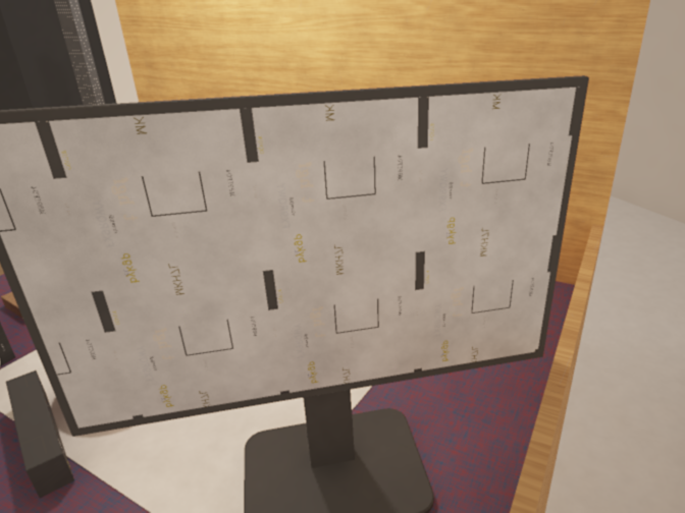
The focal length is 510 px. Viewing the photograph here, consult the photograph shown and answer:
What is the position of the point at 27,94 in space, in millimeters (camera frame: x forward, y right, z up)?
(2322, -1364, 706)

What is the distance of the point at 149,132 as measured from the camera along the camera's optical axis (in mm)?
421

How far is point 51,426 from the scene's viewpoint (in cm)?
68.1

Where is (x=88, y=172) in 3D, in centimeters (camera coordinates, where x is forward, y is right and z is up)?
(42.8, -20.4, 6.8)

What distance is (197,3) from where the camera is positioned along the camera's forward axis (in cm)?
116.8

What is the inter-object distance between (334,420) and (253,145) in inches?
13.57

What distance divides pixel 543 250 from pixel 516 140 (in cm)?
13.2

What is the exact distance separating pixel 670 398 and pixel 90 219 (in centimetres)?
218.2

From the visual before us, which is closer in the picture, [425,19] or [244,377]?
[244,377]

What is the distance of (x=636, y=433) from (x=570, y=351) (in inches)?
59.21

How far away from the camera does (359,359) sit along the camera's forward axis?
0.562 metres

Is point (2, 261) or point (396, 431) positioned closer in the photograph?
point (2, 261)

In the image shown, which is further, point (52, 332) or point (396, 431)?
point (396, 431)

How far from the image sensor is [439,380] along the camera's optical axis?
2.567 ft

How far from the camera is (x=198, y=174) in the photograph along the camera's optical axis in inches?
17.42

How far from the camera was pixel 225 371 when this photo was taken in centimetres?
54.0

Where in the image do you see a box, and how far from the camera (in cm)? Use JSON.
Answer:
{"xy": [38, 435], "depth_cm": 67.0}

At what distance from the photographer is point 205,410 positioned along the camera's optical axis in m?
0.560

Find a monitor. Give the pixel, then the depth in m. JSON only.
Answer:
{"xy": [280, 260], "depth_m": 0.491}
